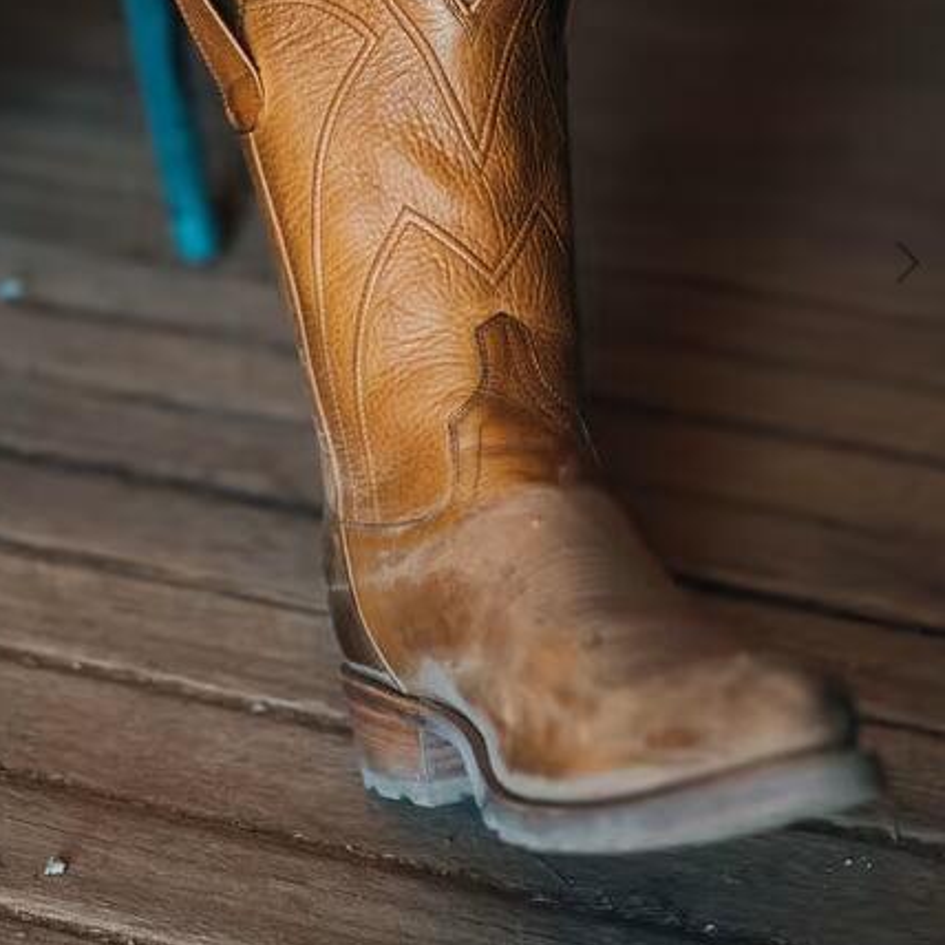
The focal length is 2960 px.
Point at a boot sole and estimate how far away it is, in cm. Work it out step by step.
Pixel: (586, 824)
Edges: (360, 754), (877, 793)
Size in the image = √((877 - 360)² + (793 - 754)²) = 518 px
Physical size ≈ 17.6 cm
Depth = focal length × physical size / size in the image = 2960 × 17.6 / 518 = 100.6 cm
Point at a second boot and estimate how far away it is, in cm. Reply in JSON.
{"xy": [482, 422], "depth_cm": 110.3}
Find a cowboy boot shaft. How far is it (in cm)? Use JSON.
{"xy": [420, 219], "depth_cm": 111.5}
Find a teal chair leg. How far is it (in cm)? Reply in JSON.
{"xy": [166, 93], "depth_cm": 155.7}
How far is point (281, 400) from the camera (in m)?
1.447
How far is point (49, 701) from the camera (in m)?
1.193
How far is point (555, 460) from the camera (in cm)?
110.2
